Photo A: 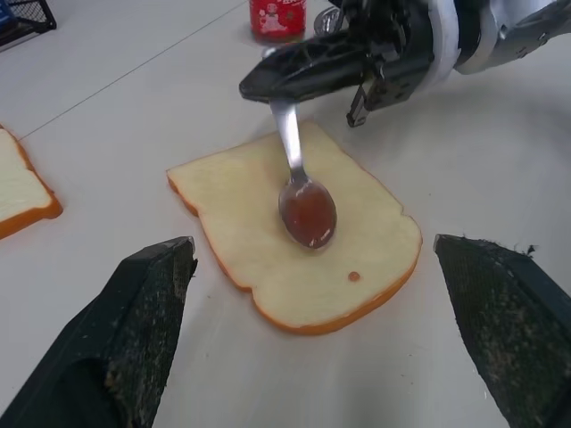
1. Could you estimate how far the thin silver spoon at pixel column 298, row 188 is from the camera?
19.8cm
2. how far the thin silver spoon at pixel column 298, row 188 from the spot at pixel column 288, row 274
4.9cm
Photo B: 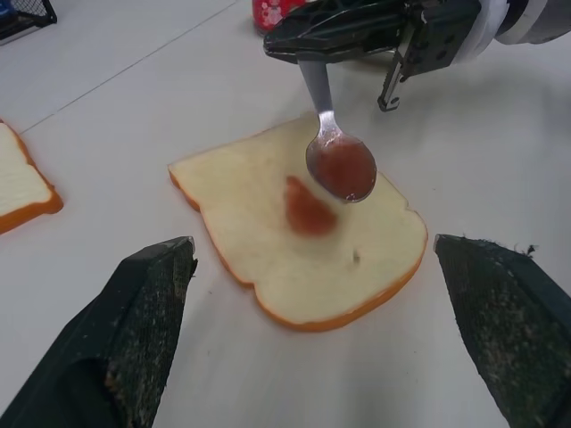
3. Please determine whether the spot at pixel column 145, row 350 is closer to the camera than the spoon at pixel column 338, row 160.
yes
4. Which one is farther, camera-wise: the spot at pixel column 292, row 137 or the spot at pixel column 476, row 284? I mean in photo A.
the spot at pixel column 292, row 137
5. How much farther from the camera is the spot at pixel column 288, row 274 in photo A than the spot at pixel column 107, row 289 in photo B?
11.3cm
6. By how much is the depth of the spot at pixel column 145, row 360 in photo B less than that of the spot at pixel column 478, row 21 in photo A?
12.7cm
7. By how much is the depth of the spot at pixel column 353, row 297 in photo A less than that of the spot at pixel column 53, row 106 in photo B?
12.2cm
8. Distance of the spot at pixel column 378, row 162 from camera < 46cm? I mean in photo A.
yes
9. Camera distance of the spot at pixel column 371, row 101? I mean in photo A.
21.0cm
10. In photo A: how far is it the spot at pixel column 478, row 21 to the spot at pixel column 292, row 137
12.4cm
